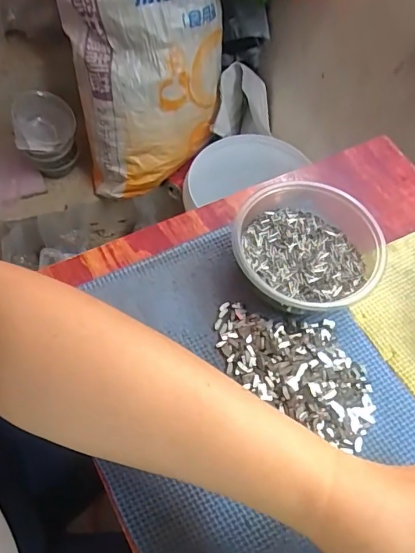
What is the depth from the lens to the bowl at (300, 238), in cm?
36.7
